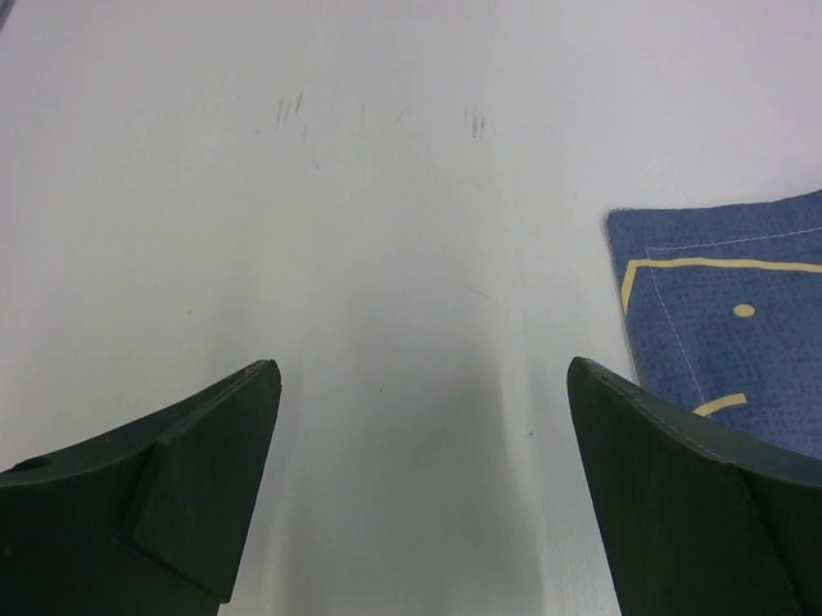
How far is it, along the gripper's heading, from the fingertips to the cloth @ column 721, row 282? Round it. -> Approx. 6 centimetres.
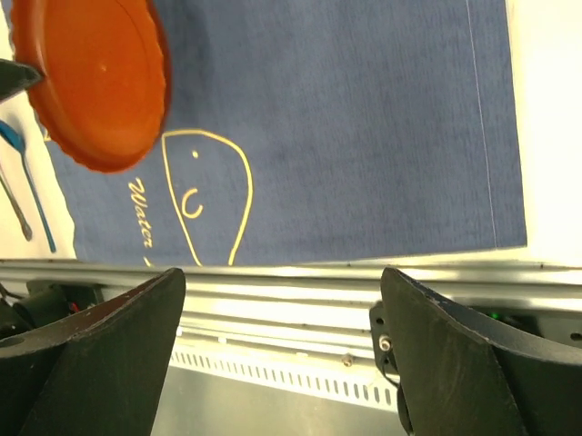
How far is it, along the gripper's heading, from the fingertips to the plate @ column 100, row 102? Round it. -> Approx. 19 centimetres.
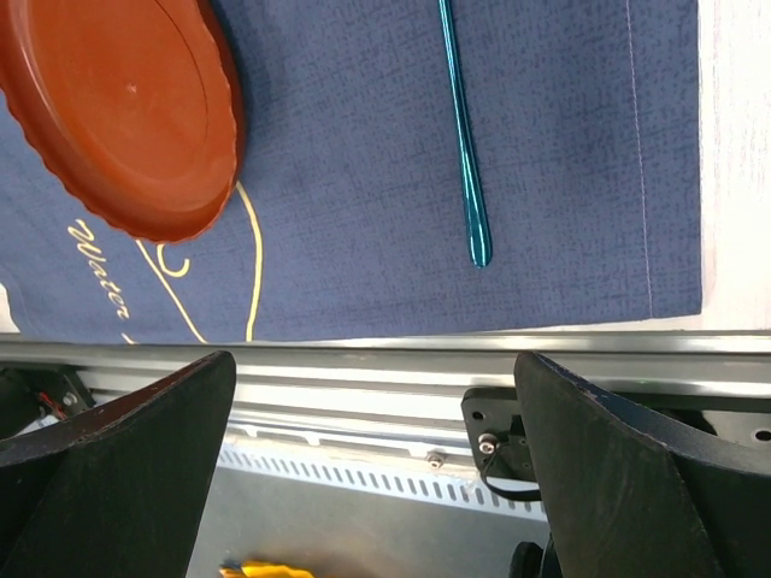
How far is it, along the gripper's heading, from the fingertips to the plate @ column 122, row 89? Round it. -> Approx. 18 centimetres.
